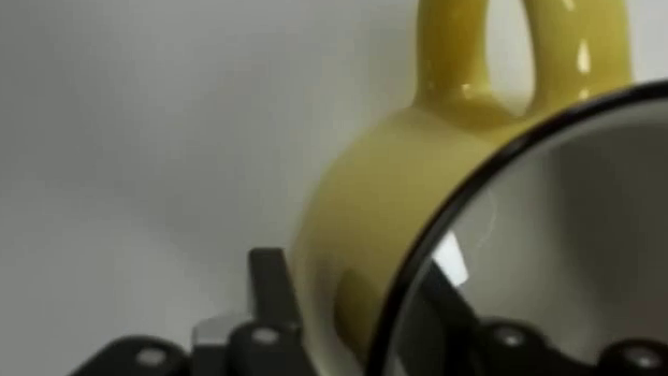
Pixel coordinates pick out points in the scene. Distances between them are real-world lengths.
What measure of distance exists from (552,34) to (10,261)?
121mm

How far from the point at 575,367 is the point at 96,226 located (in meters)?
0.104

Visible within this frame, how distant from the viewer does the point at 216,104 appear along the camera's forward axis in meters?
0.177

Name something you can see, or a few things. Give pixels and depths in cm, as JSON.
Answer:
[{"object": "cup", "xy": [608, 228], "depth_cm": 19.4}]

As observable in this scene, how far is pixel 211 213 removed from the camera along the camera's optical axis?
0.592ft

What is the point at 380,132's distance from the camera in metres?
0.181

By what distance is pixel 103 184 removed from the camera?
17.3cm

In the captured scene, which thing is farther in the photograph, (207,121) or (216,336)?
(207,121)

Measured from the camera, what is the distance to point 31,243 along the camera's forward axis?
0.171 meters

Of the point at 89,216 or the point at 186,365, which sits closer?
the point at 186,365

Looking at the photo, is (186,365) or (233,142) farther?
(233,142)

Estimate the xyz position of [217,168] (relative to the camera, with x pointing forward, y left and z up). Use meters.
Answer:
(0.179, 0.027, 0.005)

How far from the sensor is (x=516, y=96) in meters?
0.192

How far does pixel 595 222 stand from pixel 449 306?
6.4 centimetres

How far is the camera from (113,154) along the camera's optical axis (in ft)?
0.567

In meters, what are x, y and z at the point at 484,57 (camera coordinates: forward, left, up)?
(0.180, -0.032, 0.028)

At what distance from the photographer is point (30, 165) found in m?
0.169

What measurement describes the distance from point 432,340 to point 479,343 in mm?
19
